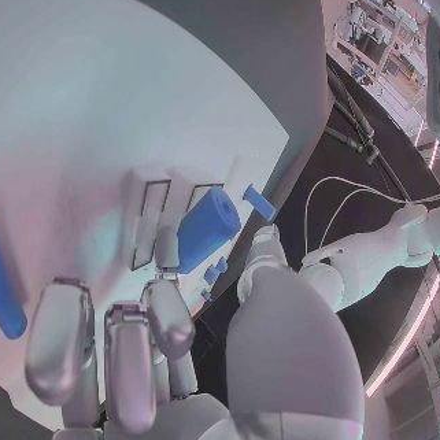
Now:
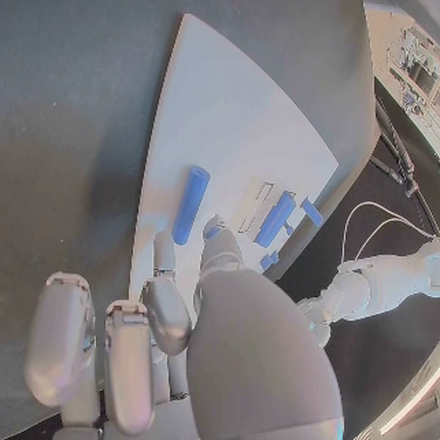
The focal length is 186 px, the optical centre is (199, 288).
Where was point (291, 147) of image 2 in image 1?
[200, 114]
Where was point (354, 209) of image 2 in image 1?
[313, 187]
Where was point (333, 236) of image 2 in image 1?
[291, 223]
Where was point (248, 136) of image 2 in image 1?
[80, 113]
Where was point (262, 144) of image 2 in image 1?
[125, 118]
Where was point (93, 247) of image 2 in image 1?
out of view
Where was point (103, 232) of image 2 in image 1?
out of view
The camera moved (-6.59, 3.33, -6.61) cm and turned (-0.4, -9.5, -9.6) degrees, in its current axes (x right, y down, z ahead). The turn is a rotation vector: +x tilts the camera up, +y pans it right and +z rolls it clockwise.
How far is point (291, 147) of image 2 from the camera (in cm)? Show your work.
In image 1: (200, 114)
Lens distortion: too large to triangulate
Depth ~ 16.1 cm
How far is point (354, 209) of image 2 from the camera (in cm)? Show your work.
In image 1: (313, 187)
Lens distortion: too large to triangulate
Depth ~ 56.7 cm
